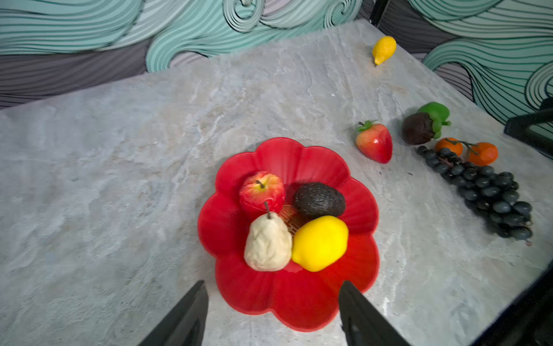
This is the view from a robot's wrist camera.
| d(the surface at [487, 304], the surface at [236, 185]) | 0.404 metres. |
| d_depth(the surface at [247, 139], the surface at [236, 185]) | 0.083 metres. |
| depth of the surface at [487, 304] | 0.280 metres. |
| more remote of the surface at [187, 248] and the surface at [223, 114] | The surface at [223, 114]. |
